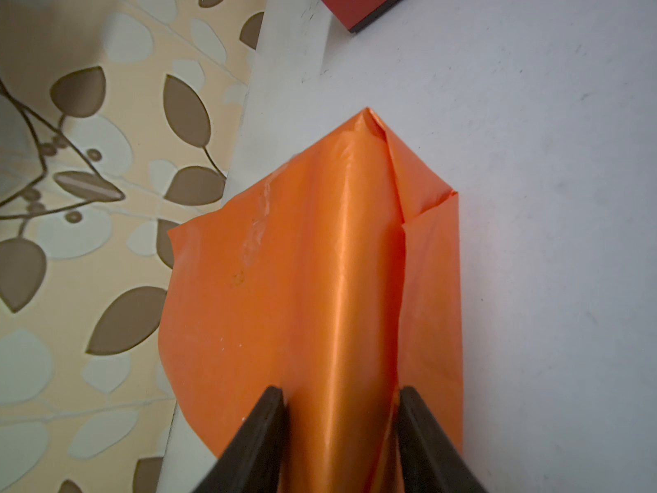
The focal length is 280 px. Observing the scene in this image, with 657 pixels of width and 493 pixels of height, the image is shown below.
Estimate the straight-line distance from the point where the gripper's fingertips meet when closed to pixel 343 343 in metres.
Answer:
0.024

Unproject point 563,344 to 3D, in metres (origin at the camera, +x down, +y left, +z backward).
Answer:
(0.034, -0.089, -0.099)

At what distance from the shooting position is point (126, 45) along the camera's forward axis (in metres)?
0.446

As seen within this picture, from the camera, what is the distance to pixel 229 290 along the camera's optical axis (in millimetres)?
164

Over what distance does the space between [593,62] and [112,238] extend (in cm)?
54.5

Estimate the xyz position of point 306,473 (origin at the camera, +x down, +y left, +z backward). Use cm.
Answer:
(6.1, 0.6, -8.0)

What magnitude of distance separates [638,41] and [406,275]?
125 millimetres

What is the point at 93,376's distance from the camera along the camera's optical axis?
0.420 meters

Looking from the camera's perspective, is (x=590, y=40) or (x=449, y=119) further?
(x=449, y=119)

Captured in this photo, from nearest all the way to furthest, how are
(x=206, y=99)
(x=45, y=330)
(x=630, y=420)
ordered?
1. (x=630, y=420)
2. (x=45, y=330)
3. (x=206, y=99)

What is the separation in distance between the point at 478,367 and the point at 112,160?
529mm

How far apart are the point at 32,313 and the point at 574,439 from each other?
0.557 meters

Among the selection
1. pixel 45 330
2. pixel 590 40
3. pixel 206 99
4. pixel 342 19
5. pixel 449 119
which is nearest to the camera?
pixel 590 40

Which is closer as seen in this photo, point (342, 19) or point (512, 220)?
point (512, 220)

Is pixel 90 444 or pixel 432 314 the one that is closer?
pixel 432 314

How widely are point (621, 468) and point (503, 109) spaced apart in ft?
0.469

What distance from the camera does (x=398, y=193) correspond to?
4.27 inches

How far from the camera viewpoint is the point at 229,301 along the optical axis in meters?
0.162

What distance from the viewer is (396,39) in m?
0.221

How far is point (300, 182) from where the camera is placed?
0.129 metres

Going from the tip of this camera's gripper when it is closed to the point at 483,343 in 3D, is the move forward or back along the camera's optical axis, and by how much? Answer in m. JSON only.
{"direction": "forward", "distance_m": 0.027}

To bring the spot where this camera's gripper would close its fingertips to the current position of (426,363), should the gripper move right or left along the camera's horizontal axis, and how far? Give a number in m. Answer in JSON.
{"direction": "right", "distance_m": 0.036}

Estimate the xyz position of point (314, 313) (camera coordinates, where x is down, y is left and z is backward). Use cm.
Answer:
(2.1, 0.5, -9.4)

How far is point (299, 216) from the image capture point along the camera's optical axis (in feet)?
0.405

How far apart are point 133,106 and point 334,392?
538 mm

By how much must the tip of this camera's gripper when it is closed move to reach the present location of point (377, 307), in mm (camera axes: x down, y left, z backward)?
(-31, -13, 0)

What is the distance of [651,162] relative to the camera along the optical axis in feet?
0.299
